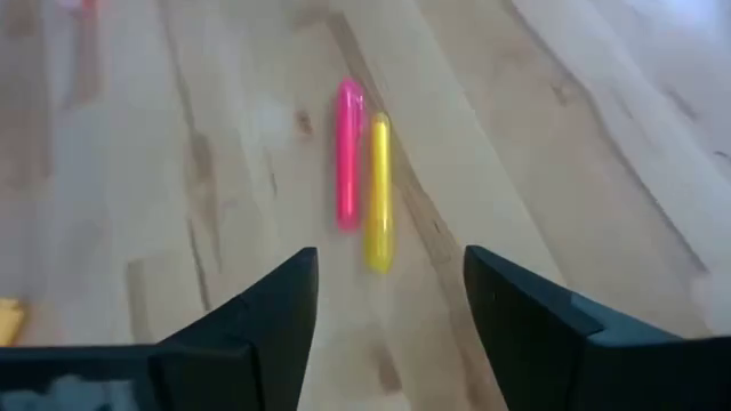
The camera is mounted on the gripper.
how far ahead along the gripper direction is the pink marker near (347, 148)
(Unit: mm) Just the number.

109

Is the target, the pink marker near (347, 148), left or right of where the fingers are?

left

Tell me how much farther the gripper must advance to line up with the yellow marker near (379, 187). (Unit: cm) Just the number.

9.3

